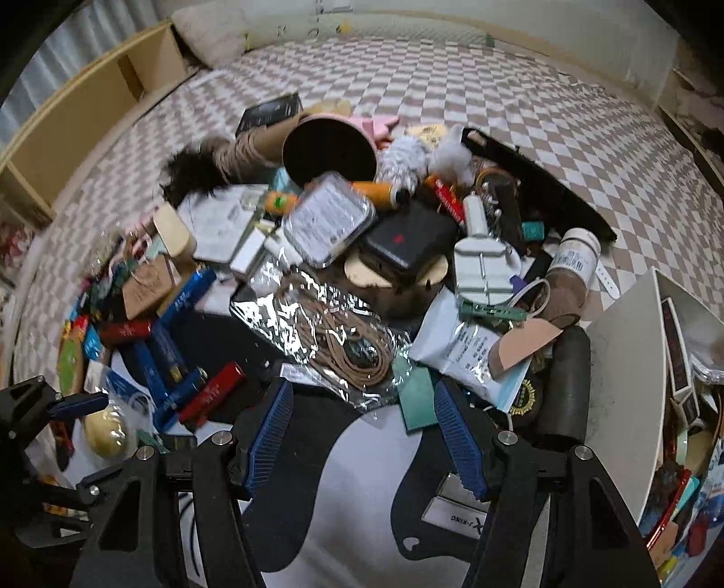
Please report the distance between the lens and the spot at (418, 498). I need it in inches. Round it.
about 7 inches
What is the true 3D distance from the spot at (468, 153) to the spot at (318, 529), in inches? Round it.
about 13 inches
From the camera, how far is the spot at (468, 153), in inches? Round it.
about 8 inches
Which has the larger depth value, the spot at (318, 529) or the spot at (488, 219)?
the spot at (488, 219)
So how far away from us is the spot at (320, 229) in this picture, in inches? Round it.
about 9 inches
